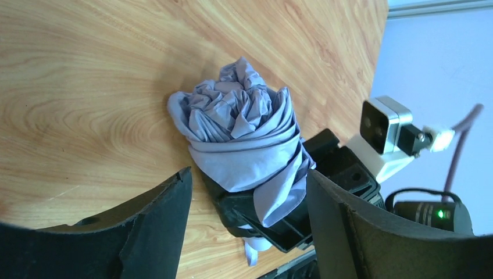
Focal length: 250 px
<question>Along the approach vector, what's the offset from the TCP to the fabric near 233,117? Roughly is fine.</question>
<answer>Roughly 4 cm</answer>
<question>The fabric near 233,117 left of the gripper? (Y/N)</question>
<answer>Y</answer>
